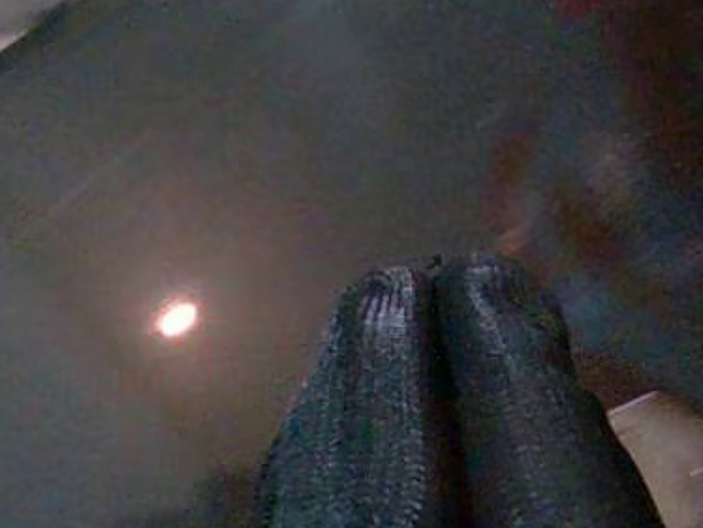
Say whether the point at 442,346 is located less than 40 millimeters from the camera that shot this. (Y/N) N
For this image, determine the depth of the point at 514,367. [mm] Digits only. 73
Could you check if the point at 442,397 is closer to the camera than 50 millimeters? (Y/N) N
